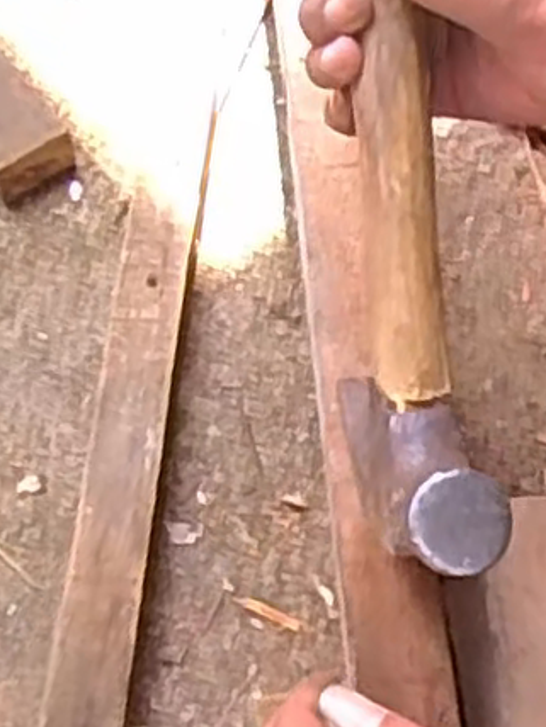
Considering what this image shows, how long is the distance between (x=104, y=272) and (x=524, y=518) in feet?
0.820

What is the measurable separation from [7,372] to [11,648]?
13.2cm

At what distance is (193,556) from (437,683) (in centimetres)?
15.4

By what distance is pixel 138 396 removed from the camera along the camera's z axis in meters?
0.530

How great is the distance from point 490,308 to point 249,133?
0.525 feet

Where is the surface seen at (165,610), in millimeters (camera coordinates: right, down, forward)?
(-47, 108, 515)

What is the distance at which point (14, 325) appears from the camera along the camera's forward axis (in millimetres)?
574

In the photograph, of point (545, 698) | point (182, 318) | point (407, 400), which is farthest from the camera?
point (182, 318)

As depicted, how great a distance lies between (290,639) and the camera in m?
0.511

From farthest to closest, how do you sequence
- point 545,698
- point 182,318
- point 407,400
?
1. point 182,318
2. point 545,698
3. point 407,400

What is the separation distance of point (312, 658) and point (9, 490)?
15.8 cm

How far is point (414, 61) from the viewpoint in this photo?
35.8 cm

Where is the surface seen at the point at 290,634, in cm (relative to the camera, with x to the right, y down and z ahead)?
(0.8, 11.8, 51.2)

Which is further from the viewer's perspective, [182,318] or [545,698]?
[182,318]

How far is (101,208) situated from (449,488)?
33.3 centimetres

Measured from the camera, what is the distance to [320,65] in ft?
1.215

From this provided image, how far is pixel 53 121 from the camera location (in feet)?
1.943

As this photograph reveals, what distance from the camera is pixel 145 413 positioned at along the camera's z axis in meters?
0.527

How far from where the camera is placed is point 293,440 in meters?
0.550

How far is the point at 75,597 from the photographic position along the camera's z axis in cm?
48.9

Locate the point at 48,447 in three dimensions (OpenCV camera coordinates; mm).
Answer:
(-106, 39, 546)
